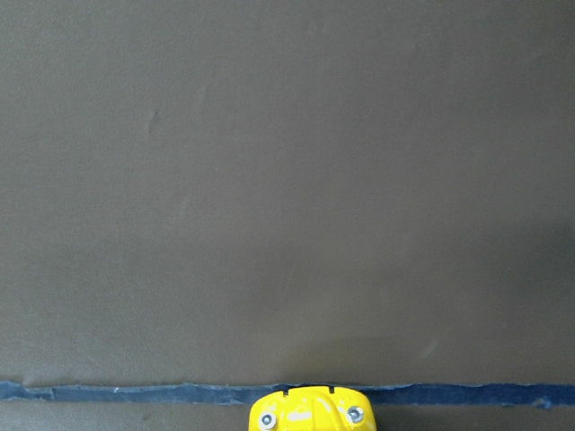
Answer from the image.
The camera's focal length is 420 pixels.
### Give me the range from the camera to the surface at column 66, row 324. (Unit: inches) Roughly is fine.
6 in

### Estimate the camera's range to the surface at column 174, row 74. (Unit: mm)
141 mm

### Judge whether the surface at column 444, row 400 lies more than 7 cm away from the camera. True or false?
True

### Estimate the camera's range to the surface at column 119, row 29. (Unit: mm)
138 mm

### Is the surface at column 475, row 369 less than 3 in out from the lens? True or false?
False

